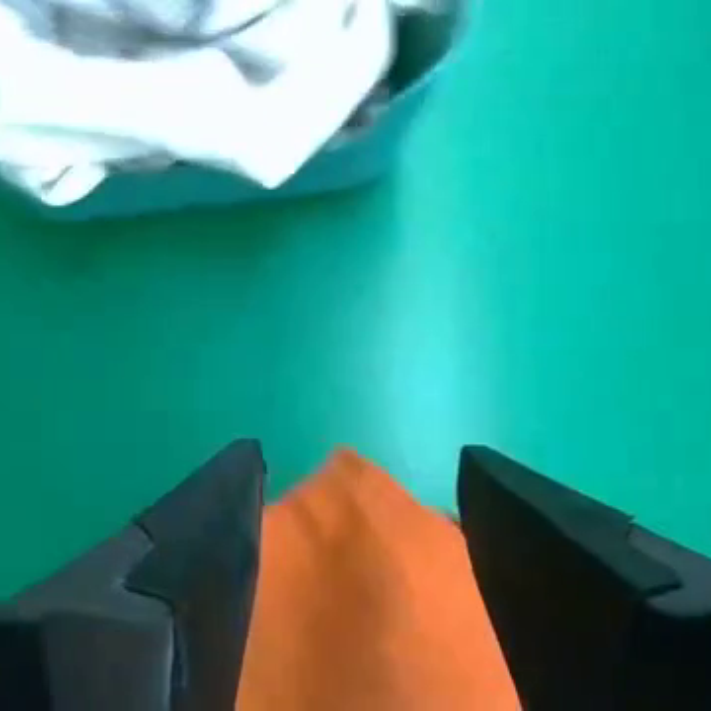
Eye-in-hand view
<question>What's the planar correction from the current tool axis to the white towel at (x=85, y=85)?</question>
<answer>11.0cm to the left, 7.1cm up.</answer>
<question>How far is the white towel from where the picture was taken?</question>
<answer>Roughly 28.9cm.</answer>
